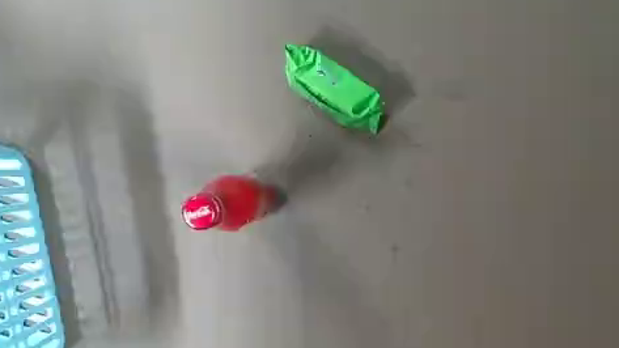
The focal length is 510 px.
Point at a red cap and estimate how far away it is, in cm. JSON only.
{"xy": [202, 209], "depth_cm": 39.0}
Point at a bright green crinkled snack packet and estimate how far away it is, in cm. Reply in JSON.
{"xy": [318, 79], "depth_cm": 50.2}
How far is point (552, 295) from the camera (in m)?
0.56
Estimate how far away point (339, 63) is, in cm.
55.0
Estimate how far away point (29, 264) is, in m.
0.55
